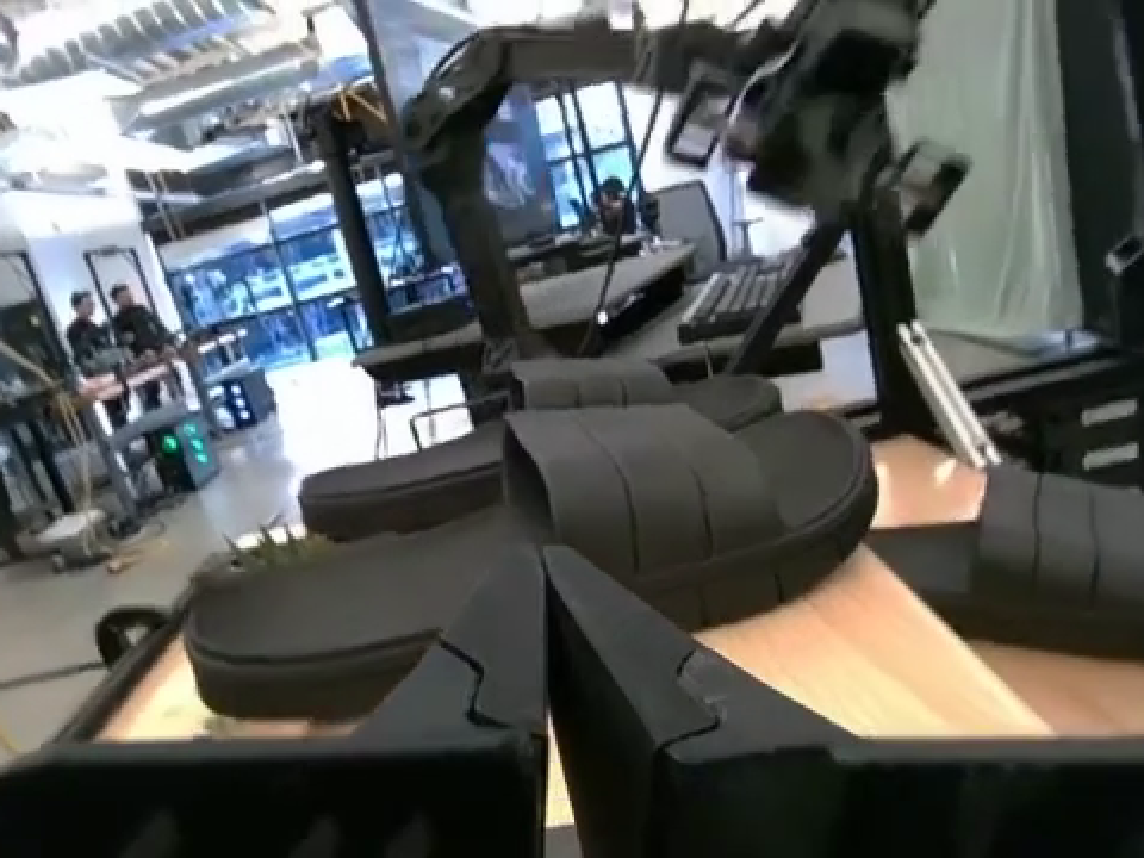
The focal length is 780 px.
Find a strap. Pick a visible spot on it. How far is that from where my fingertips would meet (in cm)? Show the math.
Where the fingertips would meet: at (538, 572), depth ≈ 11.0 cm
Strap: at (637, 485), depth ≈ 27.0 cm
Forward = object depth − fingertip depth = 27.0 − 11.0 = 16.0 cm
Right of the fingertips ≈ 5.0 cm
Down from the fingertips ≈ -0.2 cm
Total distance = √(forward² + right² + down²) = √(16.0² + 5.0² + (-0.2)²) = 16.8 cm
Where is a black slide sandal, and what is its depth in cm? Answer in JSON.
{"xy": [723, 515], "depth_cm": 26.6}
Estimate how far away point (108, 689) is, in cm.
64.8
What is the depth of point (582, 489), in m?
0.27
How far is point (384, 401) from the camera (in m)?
1.45
